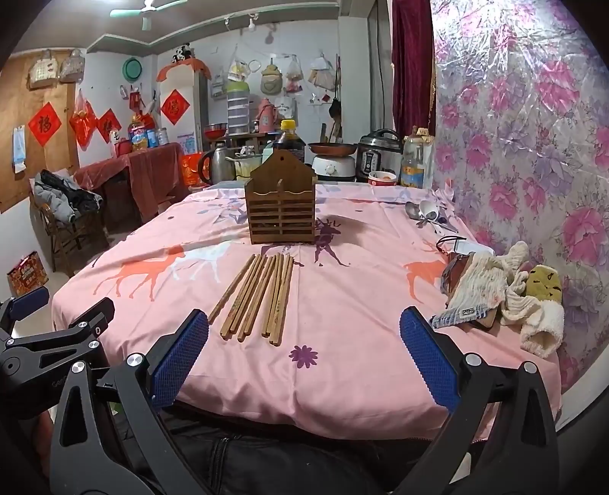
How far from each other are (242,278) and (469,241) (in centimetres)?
52.6

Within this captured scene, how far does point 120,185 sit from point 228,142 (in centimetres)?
122.2

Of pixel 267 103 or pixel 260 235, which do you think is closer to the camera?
pixel 260 235

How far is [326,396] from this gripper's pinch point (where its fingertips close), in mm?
145

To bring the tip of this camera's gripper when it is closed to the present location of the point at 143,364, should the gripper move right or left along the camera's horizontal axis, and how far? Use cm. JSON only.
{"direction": "left", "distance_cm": 5.7}

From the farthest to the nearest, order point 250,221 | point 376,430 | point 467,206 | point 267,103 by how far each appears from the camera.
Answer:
point 267,103, point 467,206, point 250,221, point 376,430

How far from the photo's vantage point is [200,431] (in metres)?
0.202

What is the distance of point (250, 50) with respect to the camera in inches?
79.61

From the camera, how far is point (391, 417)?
181 millimetres

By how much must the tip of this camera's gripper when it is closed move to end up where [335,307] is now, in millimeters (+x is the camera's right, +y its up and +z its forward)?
(45, -57, 202)

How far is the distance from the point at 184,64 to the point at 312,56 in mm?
1477

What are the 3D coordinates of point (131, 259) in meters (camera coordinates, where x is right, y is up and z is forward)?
(-0.400, -0.036, 0.431)

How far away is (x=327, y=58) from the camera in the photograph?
2.013 m

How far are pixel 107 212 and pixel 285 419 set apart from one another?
2733mm

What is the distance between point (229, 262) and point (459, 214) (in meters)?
0.723

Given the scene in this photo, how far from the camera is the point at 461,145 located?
580mm

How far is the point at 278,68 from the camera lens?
2.125 metres

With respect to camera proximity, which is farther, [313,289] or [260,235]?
[260,235]

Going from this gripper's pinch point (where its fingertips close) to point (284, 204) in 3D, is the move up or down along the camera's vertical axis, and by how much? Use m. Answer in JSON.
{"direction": "up", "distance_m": 0.118}

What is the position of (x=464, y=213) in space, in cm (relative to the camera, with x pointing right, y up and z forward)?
(52.1, 9.8, 62.8)

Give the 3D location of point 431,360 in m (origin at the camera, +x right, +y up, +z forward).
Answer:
(0.049, -0.045, 0.072)

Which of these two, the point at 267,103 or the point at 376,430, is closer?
the point at 376,430

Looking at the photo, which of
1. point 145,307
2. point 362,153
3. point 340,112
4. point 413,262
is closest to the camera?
point 145,307

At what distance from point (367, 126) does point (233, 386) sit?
2.550 m

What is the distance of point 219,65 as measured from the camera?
6.919 feet

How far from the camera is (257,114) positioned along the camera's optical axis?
7.399 feet

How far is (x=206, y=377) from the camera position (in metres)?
0.219
